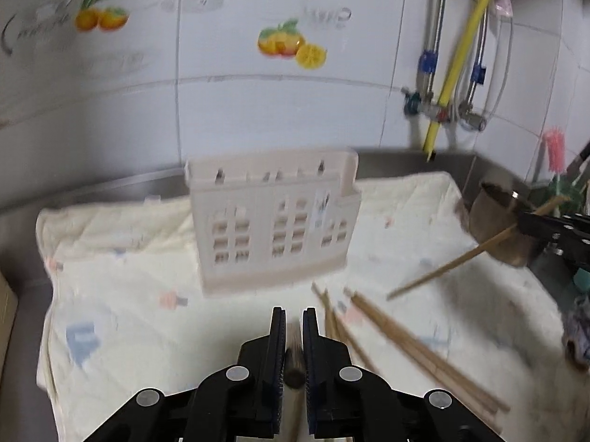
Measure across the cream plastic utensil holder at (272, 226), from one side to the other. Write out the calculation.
Physical size: about 15.8 cm
Opposite edges: (269, 150), (285, 284)
Size in the image = sqrt((285 - 269)^2 + (284 - 150)^2) = 135 px
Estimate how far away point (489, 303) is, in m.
0.343
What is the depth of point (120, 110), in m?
0.273
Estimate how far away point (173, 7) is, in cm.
22.4
